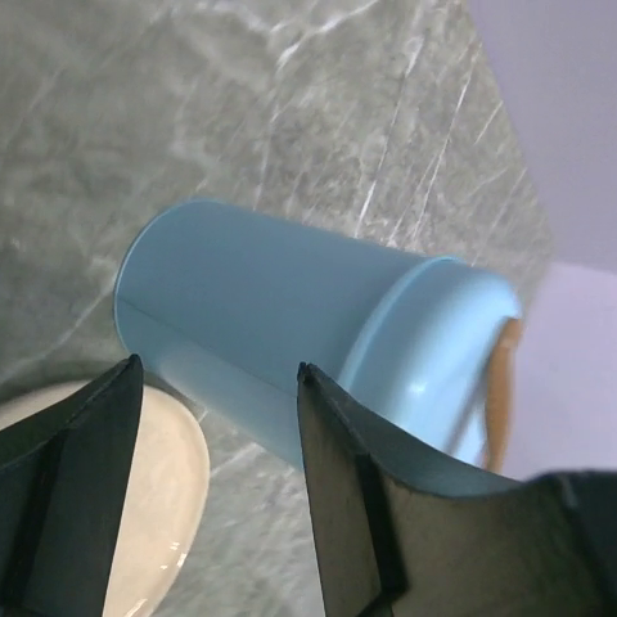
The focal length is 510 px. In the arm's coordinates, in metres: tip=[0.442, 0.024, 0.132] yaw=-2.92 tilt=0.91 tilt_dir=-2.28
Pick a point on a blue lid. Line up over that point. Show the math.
Blue lid: pixel (418, 356)
Where the gripper would land: (39, 279)
Offset right in the image ≈ 0.048 m
Offset up in the image ≈ 0.001 m
Image right, in the arm's axes = (cos(yaw), sin(yaw)) = (cos(-2.92), sin(-2.92)) = (-0.976, -0.220)
Image up, in the arm's axes = (-sin(yaw), cos(yaw)) = (0.220, -0.976)
Move = offset right * image right + offset up * image up = 0.048 * (-0.976, -0.220) + 0.001 * (0.220, -0.976) = (-0.047, -0.012) m
Target = tip + move = (0.442, 0.024) + (-0.047, -0.012) = (0.395, 0.012) m
Distance to move = sqrt((-0.047)^2 + (-0.012)^2) = 0.049 m
Lined up before moving (within 0.02 m)? 0.049 >= 0.02, so no
